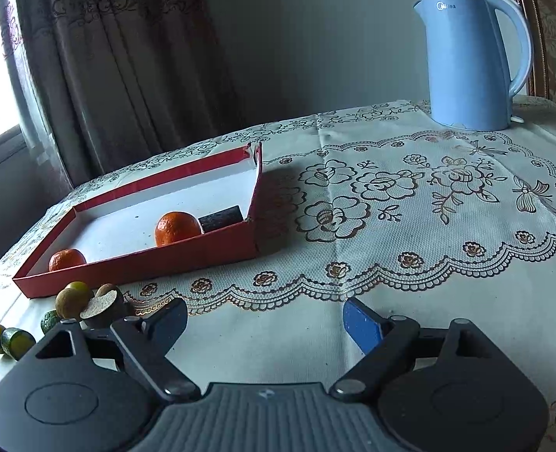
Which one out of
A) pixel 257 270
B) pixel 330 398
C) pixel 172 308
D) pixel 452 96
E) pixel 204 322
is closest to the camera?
pixel 330 398

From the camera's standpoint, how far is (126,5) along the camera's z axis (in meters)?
0.694

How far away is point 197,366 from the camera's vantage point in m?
0.153

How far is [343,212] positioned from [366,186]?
51mm

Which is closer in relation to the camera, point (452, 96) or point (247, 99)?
point (452, 96)

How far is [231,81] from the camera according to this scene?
4.002ft

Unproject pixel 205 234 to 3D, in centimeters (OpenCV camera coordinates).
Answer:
(-5.4, 0.6, 21.2)

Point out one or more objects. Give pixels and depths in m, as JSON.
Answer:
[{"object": "blue electric kettle", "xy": [469, 57], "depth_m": 0.305}, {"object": "red tray", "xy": [151, 263], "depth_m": 0.223}]

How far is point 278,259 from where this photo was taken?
0.722 ft

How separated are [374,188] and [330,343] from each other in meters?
0.173

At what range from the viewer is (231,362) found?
15.2cm

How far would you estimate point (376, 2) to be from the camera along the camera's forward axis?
2.450 ft

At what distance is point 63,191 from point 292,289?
869 millimetres

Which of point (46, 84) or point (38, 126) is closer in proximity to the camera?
point (46, 84)

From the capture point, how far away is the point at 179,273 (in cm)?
23.6

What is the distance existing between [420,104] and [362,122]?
6.51 inches

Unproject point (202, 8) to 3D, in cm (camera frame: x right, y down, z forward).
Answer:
(-33.1, -100.3, 102.7)

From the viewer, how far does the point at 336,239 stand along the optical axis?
0.225 meters
